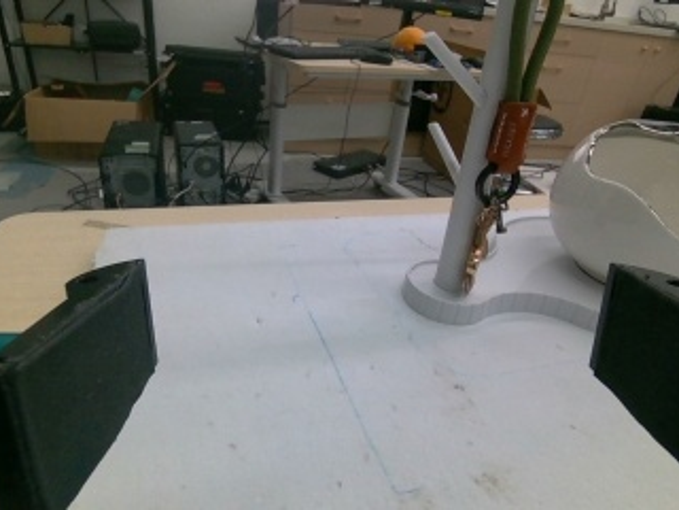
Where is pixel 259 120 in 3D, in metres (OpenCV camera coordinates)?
(-0.469, -0.793, 2.698)

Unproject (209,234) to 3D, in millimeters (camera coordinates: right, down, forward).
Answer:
(-105, -16, 368)

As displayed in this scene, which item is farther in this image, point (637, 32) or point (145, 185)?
point (637, 32)

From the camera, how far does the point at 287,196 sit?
2.07 metres

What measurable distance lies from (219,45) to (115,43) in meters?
0.61

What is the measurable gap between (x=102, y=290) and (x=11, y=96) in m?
3.04

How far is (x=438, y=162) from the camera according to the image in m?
2.61

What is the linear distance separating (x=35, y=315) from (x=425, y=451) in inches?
9.87

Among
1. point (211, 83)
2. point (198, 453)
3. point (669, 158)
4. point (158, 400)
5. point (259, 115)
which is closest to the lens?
point (198, 453)

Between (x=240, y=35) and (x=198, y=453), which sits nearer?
(x=198, y=453)

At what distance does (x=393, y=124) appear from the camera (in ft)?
6.75

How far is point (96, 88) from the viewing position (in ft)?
7.60

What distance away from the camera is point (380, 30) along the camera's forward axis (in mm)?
2430

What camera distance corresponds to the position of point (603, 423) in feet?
0.78

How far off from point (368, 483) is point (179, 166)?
156.8 centimetres

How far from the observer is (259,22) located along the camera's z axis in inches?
64.19

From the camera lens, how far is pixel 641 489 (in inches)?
8.13
